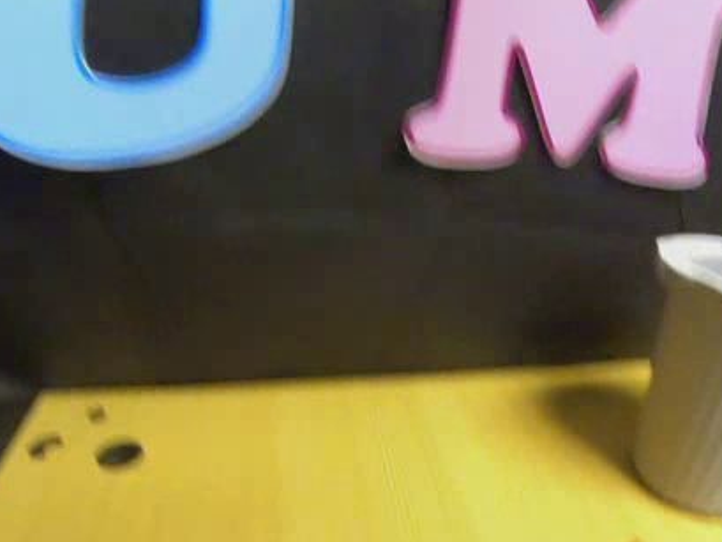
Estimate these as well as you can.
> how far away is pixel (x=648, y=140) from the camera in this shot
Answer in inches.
20.8 inches.
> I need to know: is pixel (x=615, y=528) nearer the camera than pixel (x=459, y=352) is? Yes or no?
Yes.
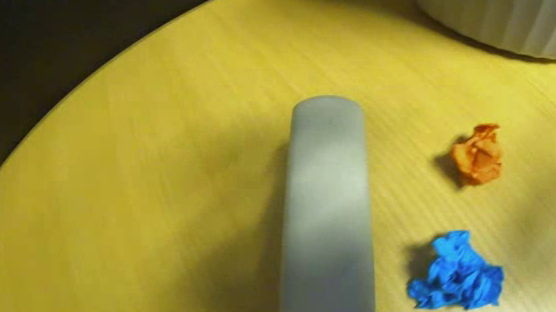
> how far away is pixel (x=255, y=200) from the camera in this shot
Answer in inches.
7.1 inches.
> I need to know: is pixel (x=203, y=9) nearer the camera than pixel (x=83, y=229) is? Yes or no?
No.
